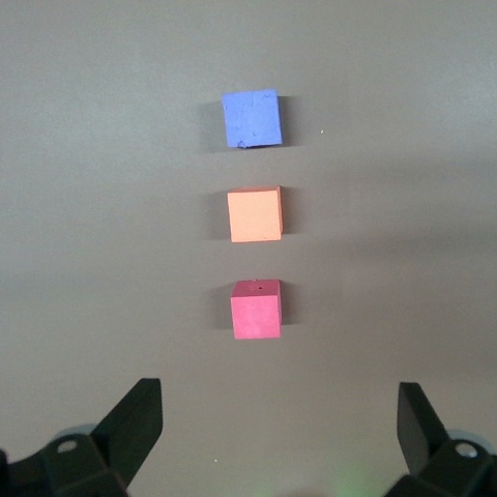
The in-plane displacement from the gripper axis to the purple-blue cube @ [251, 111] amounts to 2 in left and 8 in up.
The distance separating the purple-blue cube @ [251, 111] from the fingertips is 14 in.
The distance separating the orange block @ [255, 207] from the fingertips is 13 in.
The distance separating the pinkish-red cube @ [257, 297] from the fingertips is 14 in.
